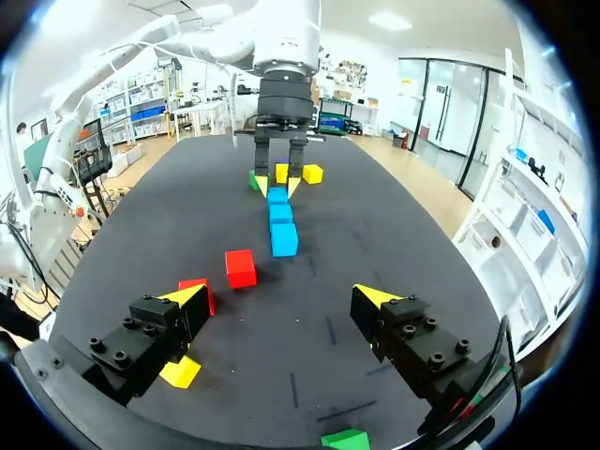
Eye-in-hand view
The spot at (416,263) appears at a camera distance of 24.8 cm.
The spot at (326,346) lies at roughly 16.1 cm from the camera.
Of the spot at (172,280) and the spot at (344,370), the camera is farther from the spot at (172,280).
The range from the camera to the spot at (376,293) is 8.9 cm.
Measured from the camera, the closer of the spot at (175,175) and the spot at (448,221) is the spot at (175,175).
